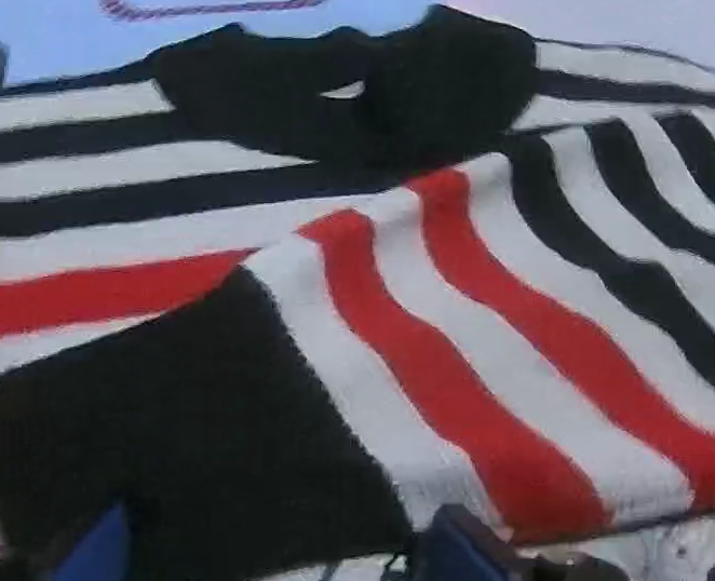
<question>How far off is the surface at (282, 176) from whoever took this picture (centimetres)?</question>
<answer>24.9</answer>
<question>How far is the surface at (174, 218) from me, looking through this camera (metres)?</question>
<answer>0.228</answer>
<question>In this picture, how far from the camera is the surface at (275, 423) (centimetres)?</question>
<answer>16.8</answer>
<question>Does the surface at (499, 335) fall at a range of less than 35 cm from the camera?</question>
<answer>yes</answer>
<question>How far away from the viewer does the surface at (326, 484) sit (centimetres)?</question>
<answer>16.0</answer>
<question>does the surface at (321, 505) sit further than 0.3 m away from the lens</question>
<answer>no</answer>
